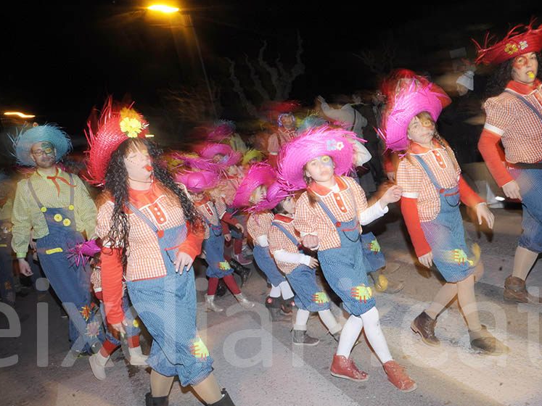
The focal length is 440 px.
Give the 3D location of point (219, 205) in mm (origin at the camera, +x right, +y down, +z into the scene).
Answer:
(-688, 34, 5888)

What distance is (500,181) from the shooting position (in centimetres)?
384

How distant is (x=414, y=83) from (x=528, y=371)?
7.41ft

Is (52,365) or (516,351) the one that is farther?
(52,365)

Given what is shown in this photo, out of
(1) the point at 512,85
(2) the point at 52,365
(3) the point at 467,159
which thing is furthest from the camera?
(3) the point at 467,159

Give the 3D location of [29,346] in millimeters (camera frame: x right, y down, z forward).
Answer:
(-3152, 1868, 5704)

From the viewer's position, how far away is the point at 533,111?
3778mm

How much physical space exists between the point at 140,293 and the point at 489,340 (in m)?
2.63

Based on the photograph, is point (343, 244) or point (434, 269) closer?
point (343, 244)

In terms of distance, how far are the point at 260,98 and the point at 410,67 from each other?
6.96 metres

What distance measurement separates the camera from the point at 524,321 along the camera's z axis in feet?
12.5

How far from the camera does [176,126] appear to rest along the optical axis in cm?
2355

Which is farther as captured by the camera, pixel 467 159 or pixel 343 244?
pixel 467 159

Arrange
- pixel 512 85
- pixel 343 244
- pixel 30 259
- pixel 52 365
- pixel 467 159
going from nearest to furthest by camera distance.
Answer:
1. pixel 343 244
2. pixel 512 85
3. pixel 52 365
4. pixel 467 159
5. pixel 30 259

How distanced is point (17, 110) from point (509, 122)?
84.7 feet

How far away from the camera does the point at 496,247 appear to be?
5.65 meters

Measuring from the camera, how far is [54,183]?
4.34 metres

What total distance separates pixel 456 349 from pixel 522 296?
3.26ft

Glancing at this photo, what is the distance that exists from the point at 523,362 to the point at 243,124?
19.3 m

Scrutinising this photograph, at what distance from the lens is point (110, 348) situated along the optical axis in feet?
14.1

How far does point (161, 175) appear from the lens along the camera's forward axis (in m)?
3.17

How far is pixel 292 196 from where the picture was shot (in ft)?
13.1

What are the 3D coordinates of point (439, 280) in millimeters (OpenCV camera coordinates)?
(1912, 879, 5084)
